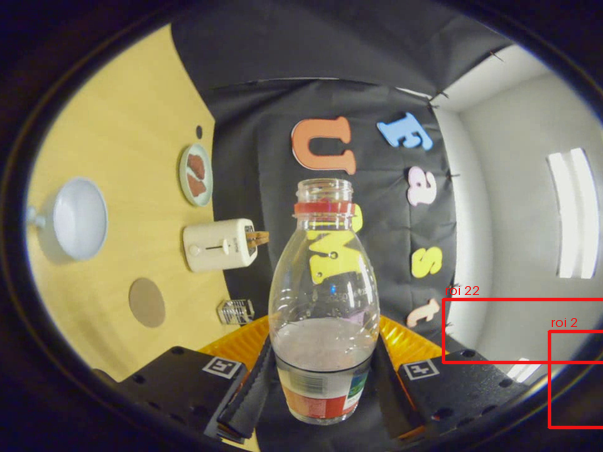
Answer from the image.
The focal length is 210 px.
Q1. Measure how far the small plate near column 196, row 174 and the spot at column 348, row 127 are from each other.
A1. Approximately 0.74 meters.

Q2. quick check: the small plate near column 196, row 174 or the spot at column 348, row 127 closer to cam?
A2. The small plate near column 196, row 174.

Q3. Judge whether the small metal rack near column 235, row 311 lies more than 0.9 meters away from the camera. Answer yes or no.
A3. No.

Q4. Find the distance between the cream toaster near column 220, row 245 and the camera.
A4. Approximately 0.46 meters.

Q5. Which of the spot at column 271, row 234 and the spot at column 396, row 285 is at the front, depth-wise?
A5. The spot at column 271, row 234.

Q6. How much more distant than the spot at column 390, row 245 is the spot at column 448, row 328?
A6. Approximately 0.16 meters.

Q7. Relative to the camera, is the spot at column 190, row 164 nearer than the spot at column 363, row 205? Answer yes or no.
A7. Yes.

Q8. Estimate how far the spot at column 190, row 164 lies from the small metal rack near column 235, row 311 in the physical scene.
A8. Approximately 0.53 meters.

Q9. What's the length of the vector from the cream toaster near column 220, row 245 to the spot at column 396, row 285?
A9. Approximately 0.93 meters.

